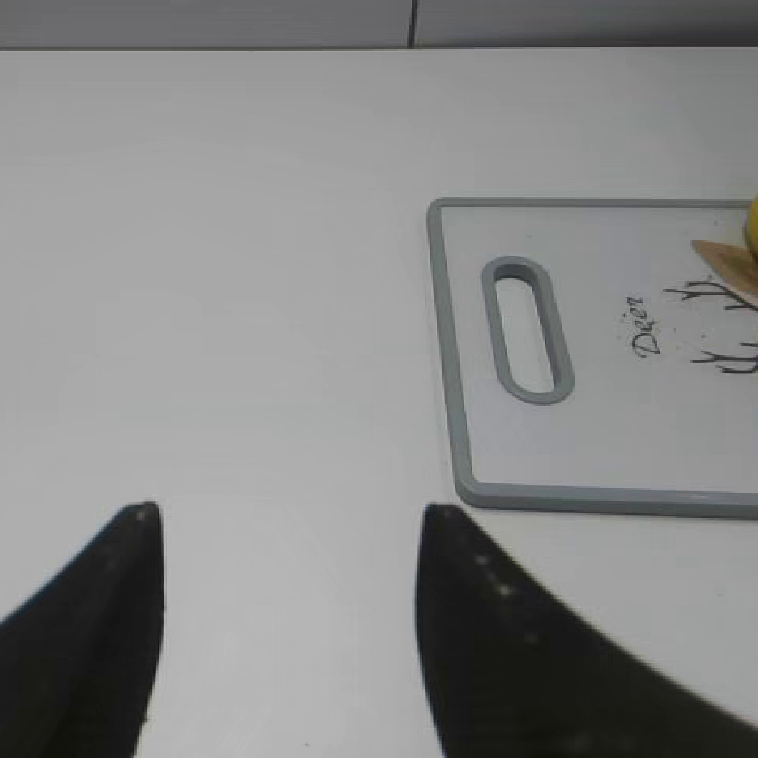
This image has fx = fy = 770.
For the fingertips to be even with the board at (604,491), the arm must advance 22.0cm.
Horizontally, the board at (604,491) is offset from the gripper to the right.
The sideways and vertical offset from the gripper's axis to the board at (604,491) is 15.1cm to the right and 11.6cm down.
